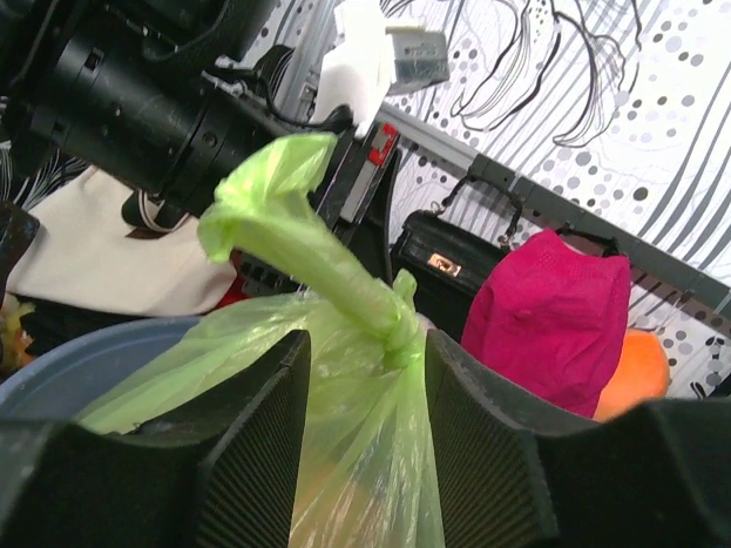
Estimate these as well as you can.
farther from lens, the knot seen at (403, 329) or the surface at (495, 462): The knot seen at (403, 329)
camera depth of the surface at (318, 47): 0.779 m
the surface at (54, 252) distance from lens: 0.559 m
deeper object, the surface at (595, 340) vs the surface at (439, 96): The surface at (439, 96)
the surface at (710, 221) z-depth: 0.505 m
